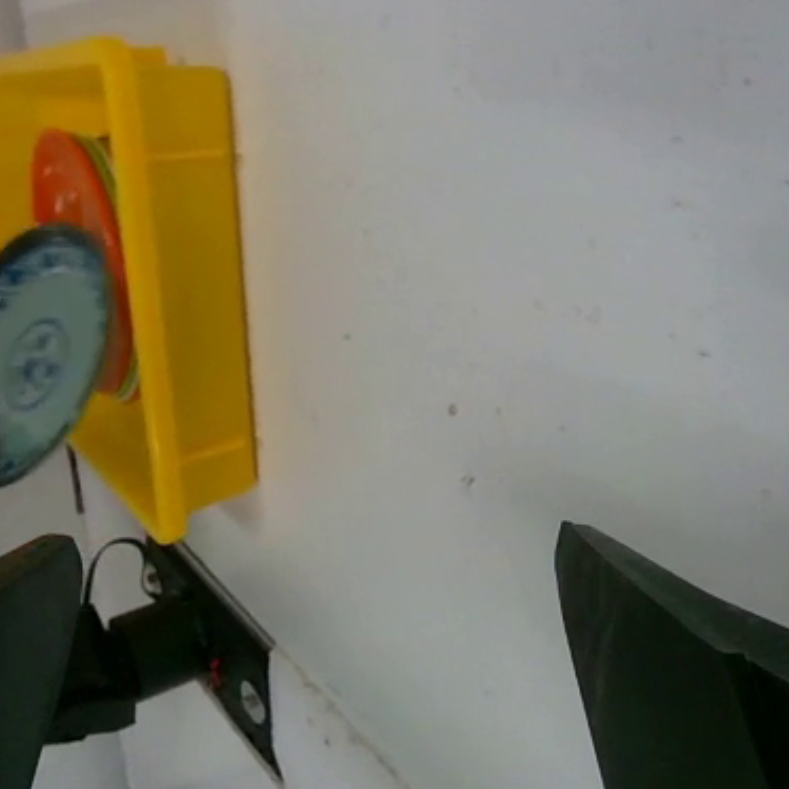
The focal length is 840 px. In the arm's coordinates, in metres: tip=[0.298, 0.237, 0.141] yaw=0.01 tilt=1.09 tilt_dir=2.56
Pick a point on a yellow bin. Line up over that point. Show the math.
Yellow bin: pixel (170, 449)
Going straight down, the gripper lands at: (729, 424)
Gap right in the picture: about -0.258 m
Gap up in the picture: about -0.077 m
Picture right, in the arm's axes = (cos(yaw), sin(yaw)) = (cos(0.01), sin(0.01)) = (1.000, 0.010)
Picture up, in the arm's axes = (-sin(yaw), cos(yaw)) = (-0.010, 1.000)
Move = gap right * picture right + gap up * picture up = -0.258 * (1.000, 0.010) + (-0.077) * (-0.010, 1.000) = (-0.257, -0.080) m
New position = tip + move = (0.298, 0.237) + (-0.257, -0.080) = (0.041, 0.157) m
Distance to move = sqrt((-0.257)^2 + (-0.080)^2) = 0.269 m
Lined up before the move (within 0.02 m)? 0.269 >= 0.02, so no
